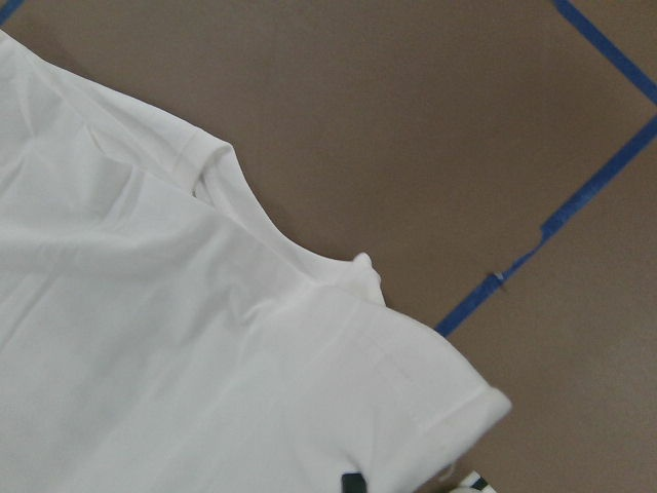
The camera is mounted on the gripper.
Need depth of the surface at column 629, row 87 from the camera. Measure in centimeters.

31.8 cm.

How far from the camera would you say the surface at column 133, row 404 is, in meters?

0.321 m.

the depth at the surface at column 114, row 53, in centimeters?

34.8 cm.

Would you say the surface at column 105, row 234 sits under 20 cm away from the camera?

No.

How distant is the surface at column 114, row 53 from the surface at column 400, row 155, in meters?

0.222 m.

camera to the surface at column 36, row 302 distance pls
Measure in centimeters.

33.6 cm.

